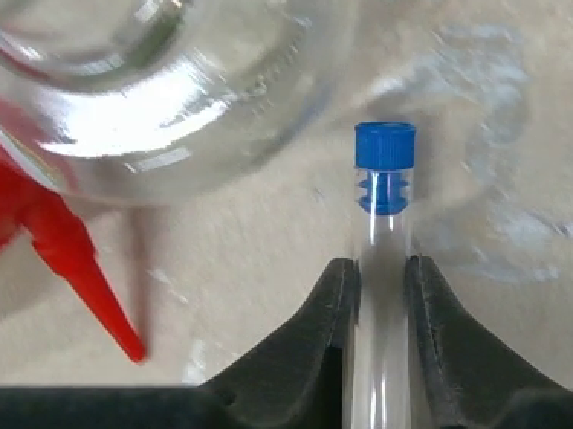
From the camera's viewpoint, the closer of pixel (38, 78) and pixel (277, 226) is pixel (38, 78).
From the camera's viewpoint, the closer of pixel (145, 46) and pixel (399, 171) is pixel (145, 46).
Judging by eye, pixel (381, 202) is 142 millimeters from the camera.
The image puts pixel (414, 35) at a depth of 140 millimeters.
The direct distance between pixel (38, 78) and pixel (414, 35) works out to 76 millimeters.
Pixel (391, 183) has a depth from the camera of 140 millimeters.
